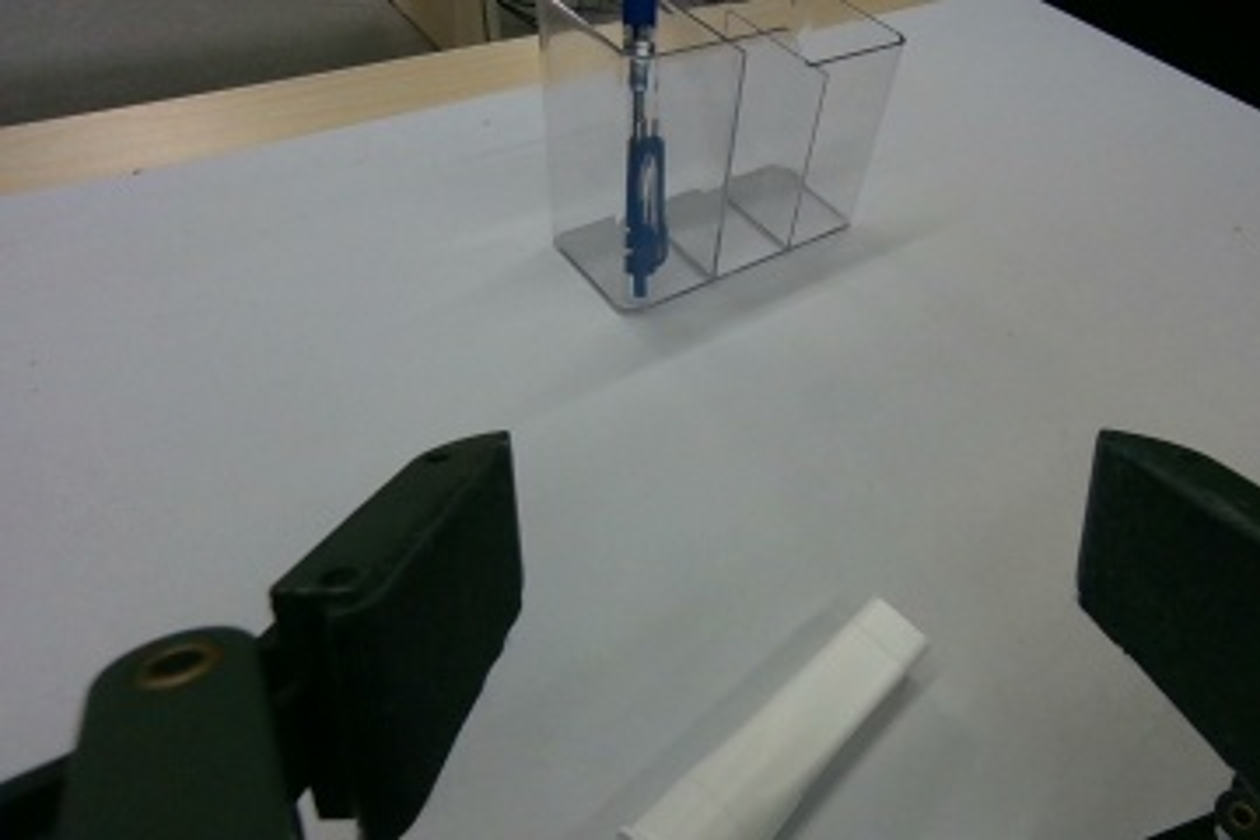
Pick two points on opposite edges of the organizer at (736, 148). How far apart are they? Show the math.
Real size ≈ 13.3 cm
Edges: (547, 157), (869, 157)
Size in pixels = 869 - 547 = 322 px
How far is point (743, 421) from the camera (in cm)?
26.7
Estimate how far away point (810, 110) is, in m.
0.277
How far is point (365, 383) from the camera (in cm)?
25.6
